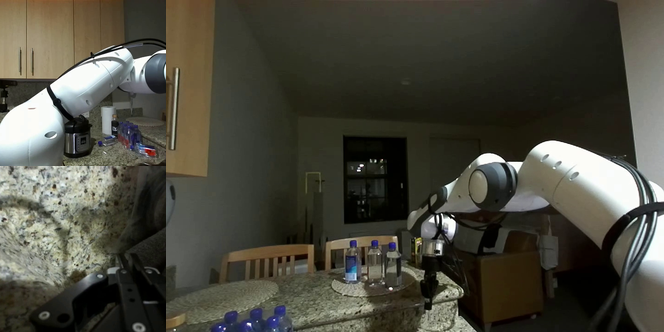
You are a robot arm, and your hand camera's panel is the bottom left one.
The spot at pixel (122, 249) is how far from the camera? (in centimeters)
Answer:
27.9 cm.
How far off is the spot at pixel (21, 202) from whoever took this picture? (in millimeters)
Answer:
220 mm.
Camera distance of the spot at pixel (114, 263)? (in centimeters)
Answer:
28.5 cm.
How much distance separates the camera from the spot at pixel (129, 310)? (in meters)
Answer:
0.078 m.
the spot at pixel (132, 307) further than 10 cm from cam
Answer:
No.
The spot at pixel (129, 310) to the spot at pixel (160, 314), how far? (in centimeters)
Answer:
2.0 cm.
